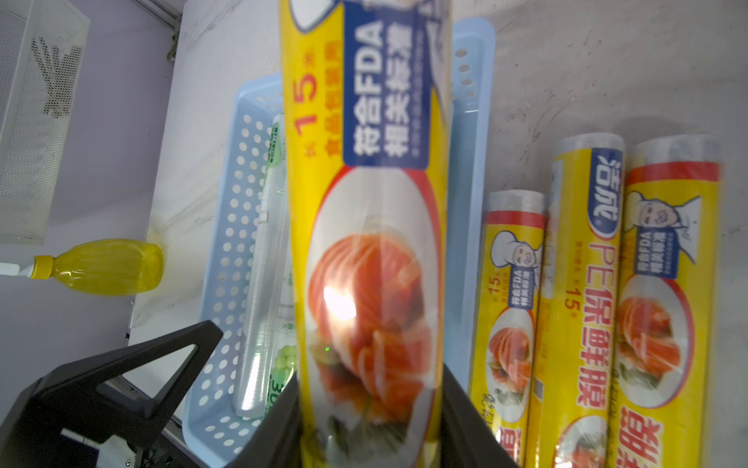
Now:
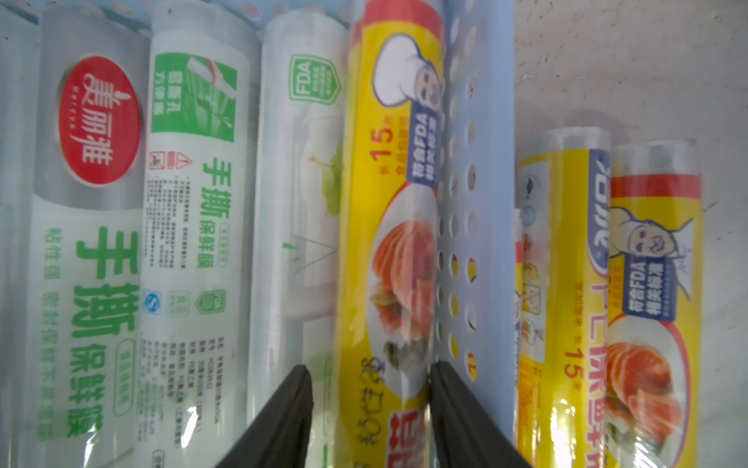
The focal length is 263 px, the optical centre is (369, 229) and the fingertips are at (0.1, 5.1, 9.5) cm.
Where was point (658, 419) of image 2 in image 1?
[657, 358]
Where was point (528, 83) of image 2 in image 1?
[575, 104]
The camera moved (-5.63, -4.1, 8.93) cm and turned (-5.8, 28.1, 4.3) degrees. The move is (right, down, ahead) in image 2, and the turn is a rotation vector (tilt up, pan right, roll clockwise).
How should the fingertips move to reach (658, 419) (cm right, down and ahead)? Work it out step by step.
Same point in image 1: (657, 358)
Lens distortion: small
With the camera's turn undone = (657, 358) rotated by (5.8, -28.1, -4.3) degrees = (462, 284)
Shift in x = 462 - 658 = -196 px
Pixels from centre = 462 - 369 = 93 px
Depth = (focal length * move right - pixels from centre * move ahead) / shift = (263 * (-5.63) - 93 * 8.93) / (-196) = (-1480.69 - 830.49) / (-196) = -2311.18 / (-196) = 11.8 cm
Right of the camera ≈ 13.0 cm
Down from the camera ≈ 8.0 cm
Offset = (right, down, depth) - fingertips = (13.0, 8.0, 11.8) - (0.1, 5.1, 9.5) = (12.9, 2.9, 2.3) cm
Between the fingers? no
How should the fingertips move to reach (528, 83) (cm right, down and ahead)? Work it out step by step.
Same point in image 1: (575, 104)
Lens distortion: small
With the camera's turn undone = (575, 104) rotated by (5.8, -28.1, -4.3) degrees = (412, 90)
Shift in x = 412 - 528 = -116 px
Pixels from centre = 412 - 369 = 43 px
Depth = (focal length * move right - pixels from centre * move ahead) / shift = (263 * (-5.63) - 43 * 8.93) / (-116) = (-1480.69 - 383.99) / (-116) = -1864.68 / (-116) = 16.1 cm
Right of the camera ≈ 9.8 cm
Down from the camera ≈ -8.4 cm
Offset = (right, down, depth) - fingertips = (9.8, -8.4, 16.1) - (0.1, 5.1, 9.5) = (9.7, -13.5, 6.6) cm
Between the fingers? no
